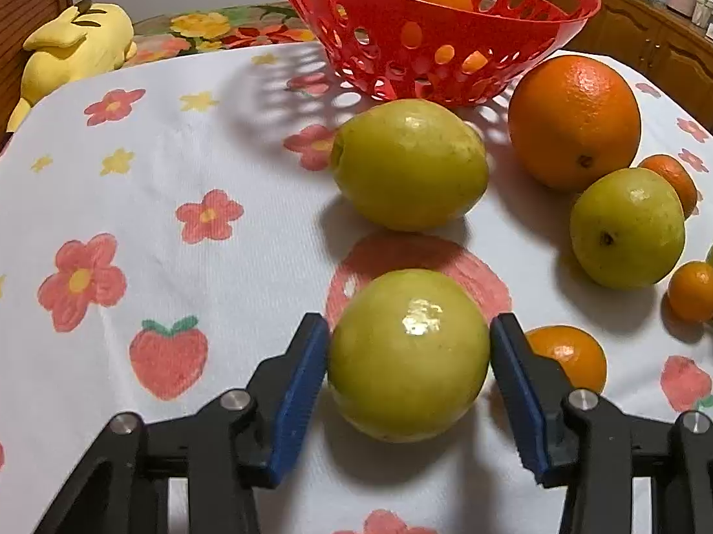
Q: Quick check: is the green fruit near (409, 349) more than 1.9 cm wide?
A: Yes
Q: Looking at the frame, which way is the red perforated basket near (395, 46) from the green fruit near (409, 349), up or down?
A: Up
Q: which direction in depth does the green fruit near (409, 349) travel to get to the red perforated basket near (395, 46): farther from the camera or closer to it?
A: Farther
